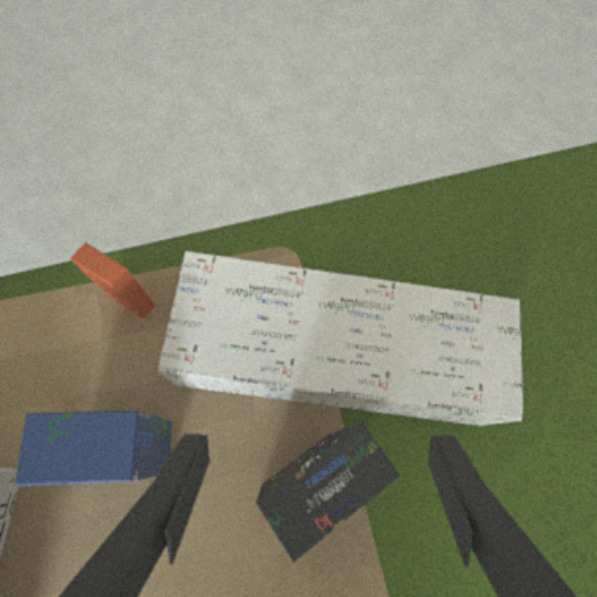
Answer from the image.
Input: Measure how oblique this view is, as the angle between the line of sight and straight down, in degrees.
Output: 19
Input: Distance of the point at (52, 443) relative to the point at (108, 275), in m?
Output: 0.091
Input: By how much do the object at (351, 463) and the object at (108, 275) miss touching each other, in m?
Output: 0.138
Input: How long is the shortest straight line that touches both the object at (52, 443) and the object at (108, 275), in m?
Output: 0.069
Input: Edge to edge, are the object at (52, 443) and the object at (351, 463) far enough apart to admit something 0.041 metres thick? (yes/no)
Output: Yes
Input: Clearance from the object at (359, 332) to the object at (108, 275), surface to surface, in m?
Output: 0.027
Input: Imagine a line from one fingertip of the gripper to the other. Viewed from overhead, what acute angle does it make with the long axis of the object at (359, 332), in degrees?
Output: 6
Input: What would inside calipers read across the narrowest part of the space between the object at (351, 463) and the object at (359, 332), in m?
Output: 0.017
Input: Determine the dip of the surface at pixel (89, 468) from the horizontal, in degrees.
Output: 0
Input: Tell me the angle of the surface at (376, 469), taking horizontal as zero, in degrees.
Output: 0
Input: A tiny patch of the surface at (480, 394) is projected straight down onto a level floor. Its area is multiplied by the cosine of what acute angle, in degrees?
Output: 0
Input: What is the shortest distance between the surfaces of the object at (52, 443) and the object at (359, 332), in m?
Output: 0.023
